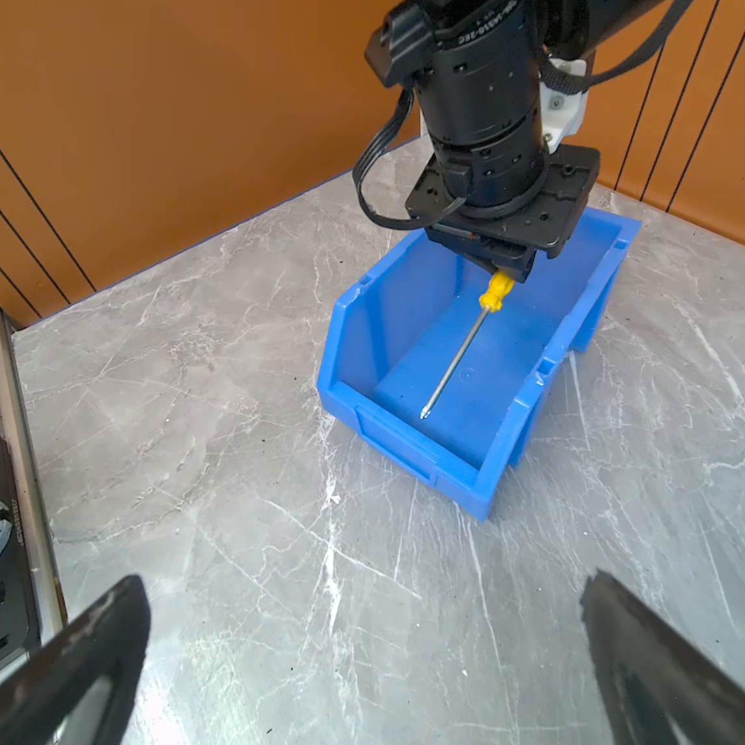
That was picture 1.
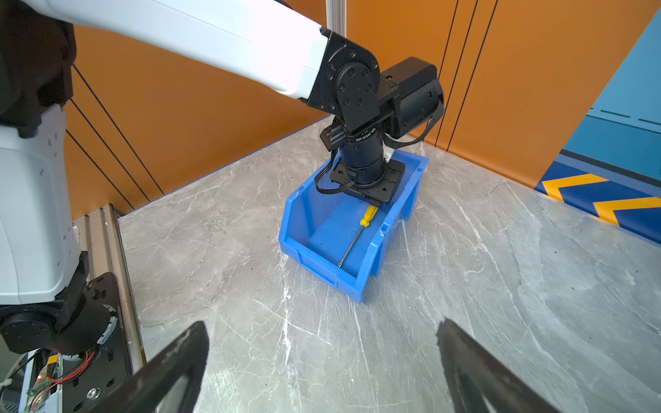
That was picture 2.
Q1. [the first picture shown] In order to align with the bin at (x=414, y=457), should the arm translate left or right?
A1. right

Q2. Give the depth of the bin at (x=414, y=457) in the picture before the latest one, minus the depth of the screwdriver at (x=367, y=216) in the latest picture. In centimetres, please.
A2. -13.6

